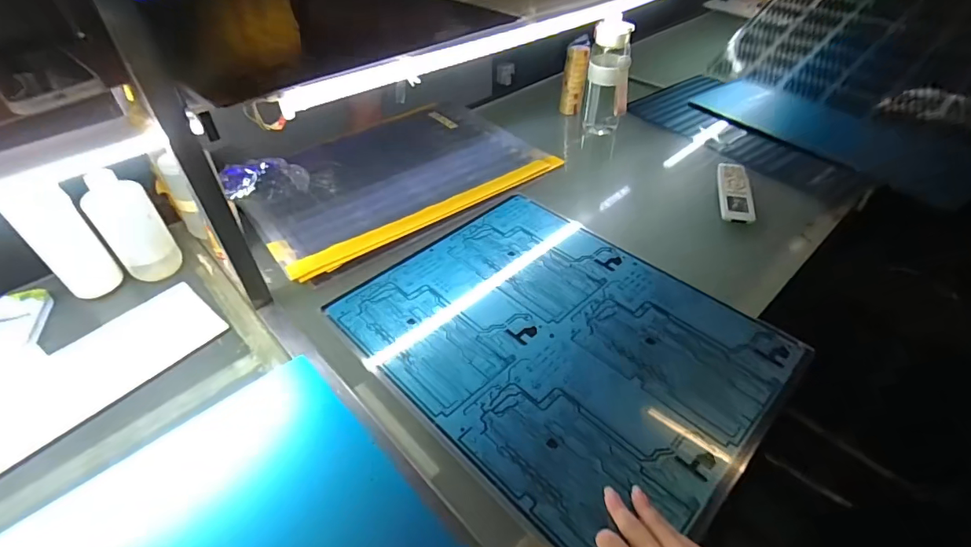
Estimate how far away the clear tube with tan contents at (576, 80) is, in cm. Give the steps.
Opposite edges: (581, 35), (569, 116)
True span ≈ 18.8 cm
Span in the image = sqrt((581 - 569)^2 + (116 - 35)^2) = 82 px
Focal length ≈ 470 px
Distance from the camera = focal length * true span / span in the image = 470 * 18.8 / 82 = 107.8 cm
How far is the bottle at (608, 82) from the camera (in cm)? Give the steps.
Opposite edges: (613, 16), (602, 135)
True span ≈ 25.2 cm
Span in the image = sqrt((613 - 602)^2 + (135 - 16)^2) = 120 px
Distance from the camera = focal length * true span / span in the image = 470 * 25.2 / 120 = 98.7 cm
